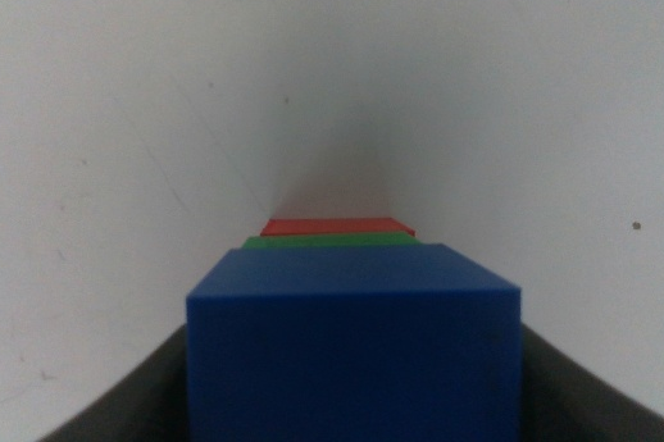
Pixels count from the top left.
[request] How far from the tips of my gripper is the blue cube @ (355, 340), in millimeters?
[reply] 26 millimeters.
